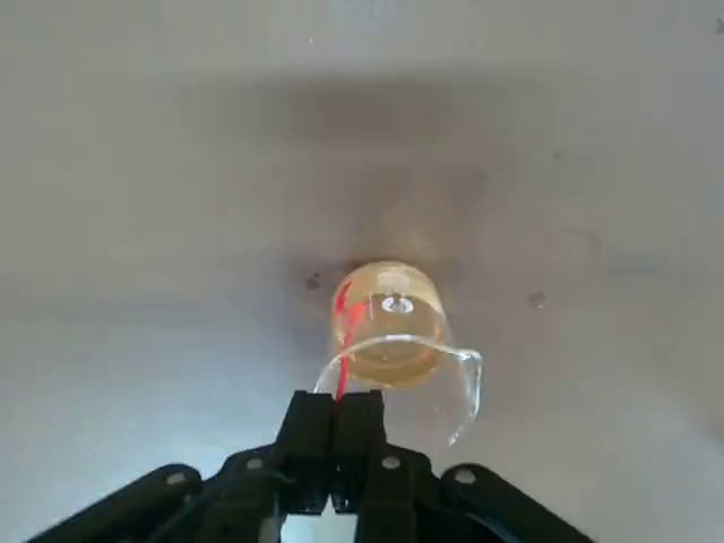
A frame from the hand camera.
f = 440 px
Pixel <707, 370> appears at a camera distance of 32.5 cm.
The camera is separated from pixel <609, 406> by 34.2 cm.
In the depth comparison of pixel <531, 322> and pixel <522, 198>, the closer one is pixel <522, 198>.
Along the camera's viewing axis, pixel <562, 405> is 34.1 cm out.
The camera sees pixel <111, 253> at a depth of 27.0 cm.
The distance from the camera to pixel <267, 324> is 29.8 cm.
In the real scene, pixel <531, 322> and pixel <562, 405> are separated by 9.0 cm, point to point.
